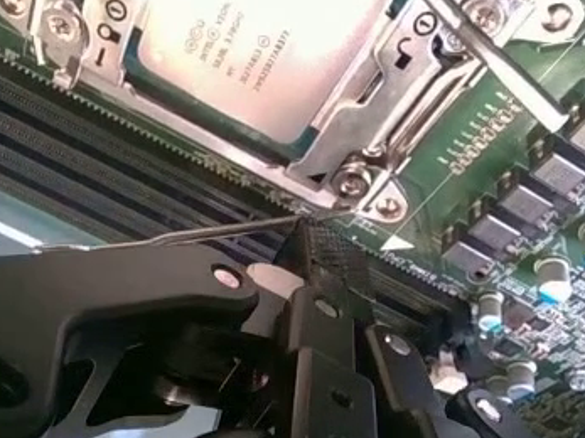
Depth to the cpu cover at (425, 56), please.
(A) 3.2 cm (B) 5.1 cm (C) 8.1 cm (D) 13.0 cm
D

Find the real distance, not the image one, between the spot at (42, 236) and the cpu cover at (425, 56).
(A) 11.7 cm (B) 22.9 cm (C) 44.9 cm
A

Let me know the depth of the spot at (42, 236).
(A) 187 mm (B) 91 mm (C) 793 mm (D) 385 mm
A

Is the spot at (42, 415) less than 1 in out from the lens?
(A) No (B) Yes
A

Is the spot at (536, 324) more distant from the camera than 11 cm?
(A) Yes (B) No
A

